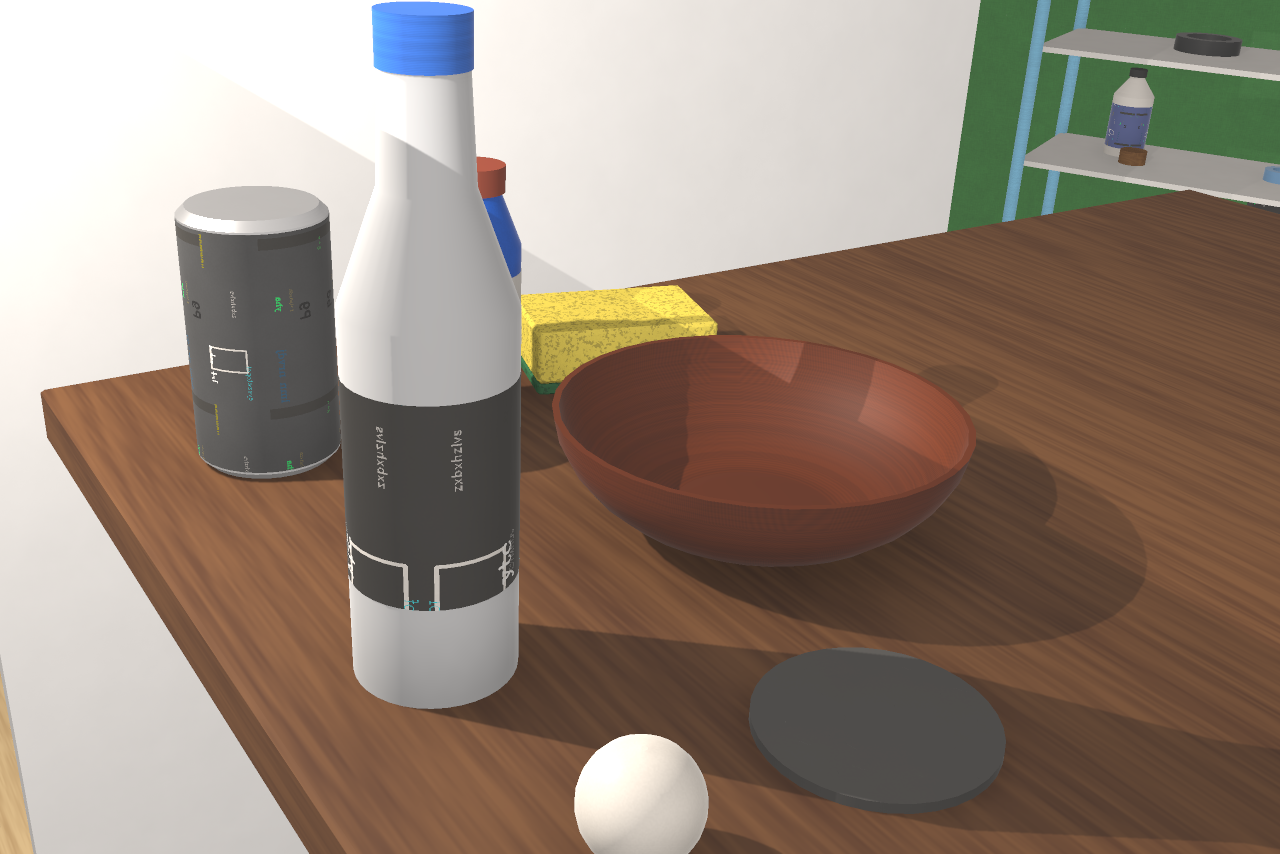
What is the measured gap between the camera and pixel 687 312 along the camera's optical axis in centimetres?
74.9

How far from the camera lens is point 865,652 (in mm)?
505

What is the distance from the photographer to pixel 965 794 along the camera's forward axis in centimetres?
43.5

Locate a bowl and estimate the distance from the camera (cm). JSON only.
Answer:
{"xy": [762, 446], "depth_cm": 65.5}

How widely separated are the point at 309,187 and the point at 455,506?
2.204ft

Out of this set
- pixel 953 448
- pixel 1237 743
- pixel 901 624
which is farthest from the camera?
pixel 953 448

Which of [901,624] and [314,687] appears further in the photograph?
[901,624]

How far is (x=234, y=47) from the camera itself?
973 mm

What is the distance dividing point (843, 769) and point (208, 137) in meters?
0.740

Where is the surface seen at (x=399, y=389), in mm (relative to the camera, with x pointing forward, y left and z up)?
(419, 75, 12)

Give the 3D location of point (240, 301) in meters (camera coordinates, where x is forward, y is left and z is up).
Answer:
(0.579, 0.172, 0.054)

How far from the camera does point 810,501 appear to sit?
61.5 centimetres

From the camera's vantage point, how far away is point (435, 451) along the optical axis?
0.428 meters

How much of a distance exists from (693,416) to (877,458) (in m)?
0.092

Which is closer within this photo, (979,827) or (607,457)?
(979,827)

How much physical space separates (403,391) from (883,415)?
11.49 inches

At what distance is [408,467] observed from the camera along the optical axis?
16.91 inches

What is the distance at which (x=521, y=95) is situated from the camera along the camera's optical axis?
3.673ft

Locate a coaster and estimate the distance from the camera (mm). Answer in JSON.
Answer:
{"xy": [877, 730], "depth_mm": 462}
